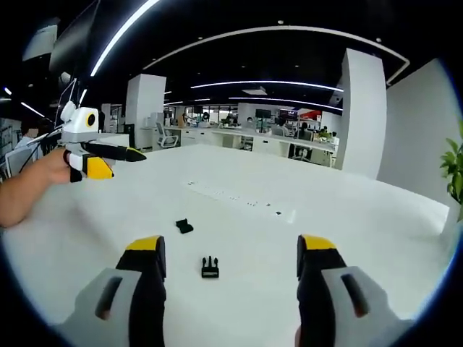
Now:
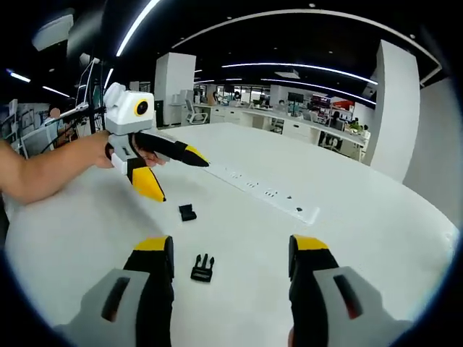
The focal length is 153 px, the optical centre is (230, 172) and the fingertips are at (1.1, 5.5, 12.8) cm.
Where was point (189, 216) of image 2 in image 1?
[187, 229]
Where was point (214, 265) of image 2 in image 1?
[218, 264]
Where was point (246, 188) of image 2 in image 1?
[229, 201]
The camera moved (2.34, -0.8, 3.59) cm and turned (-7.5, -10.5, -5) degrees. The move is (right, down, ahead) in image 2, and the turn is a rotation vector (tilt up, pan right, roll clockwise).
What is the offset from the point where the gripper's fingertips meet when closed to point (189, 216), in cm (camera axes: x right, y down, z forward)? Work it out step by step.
Same point in image 1: (187, 229)
Lens distortion: too large to triangulate
Estimated depth ≈ 19.3 cm
Right of the camera ≈ -5.4 cm
Down from the camera ≈ 5.9 cm
Offset = (right, down, depth) - fingertips = (-5.4, 5.9, 19.3) - (1.1, 5.5, 12.8) = (-6.5, 0.4, 6.5) cm
Would closing now pinch that exact spot? no
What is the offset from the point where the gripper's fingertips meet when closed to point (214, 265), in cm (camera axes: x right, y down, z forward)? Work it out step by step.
Same point in image 1: (218, 264)
Lens distortion: large, but it mostly cancels out here
With the camera's turn undone = (218, 264) rotated by (7.5, 10.5, 5) degrees = (239, 238)
Parallax in y = 238 - 265 = -27 px
Pixels from centre = 238 - 172 = 66 px
Depth = (focal length × move down - pixels from centre × move ahead) / parallax = (153 × (-0.8) - 66 × 3.59) / (-27) = (-122.4 - 236.94) / (-27) = -359.34 / (-27) = 13.3 cm
Right of the camera ≈ -1.6 cm
Down from the camera ≈ 9.4 cm
Offset = (right, down, depth) - fingertips = (-1.6, 9.4, 13.3) - (1.1, 5.5, 12.8) = (-2.7, 3.9, 0.5) cm
Would closing now pinch that exact spot? no
